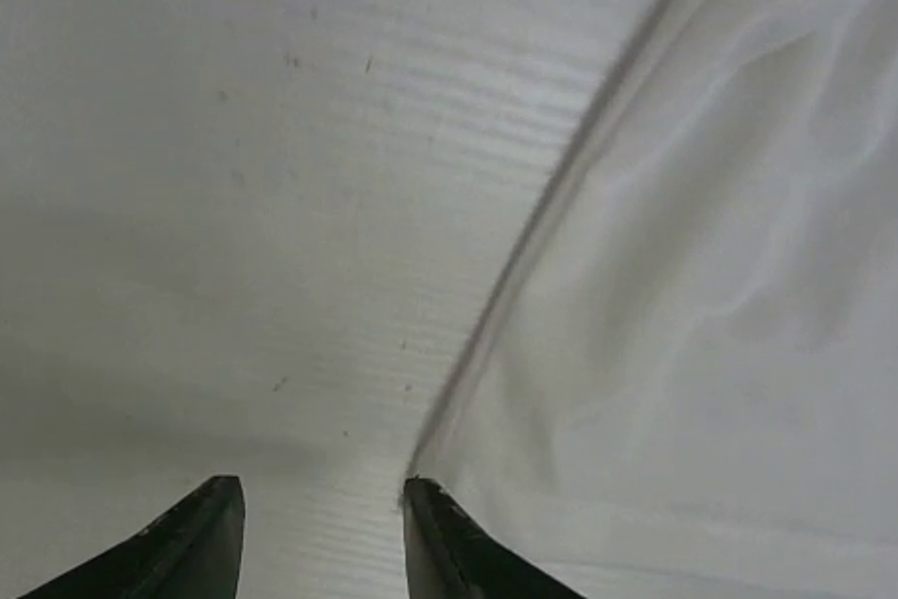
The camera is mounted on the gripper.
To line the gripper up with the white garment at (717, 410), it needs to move 98 mm to the right.
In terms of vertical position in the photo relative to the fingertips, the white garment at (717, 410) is further up.
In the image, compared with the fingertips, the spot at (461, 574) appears lower.
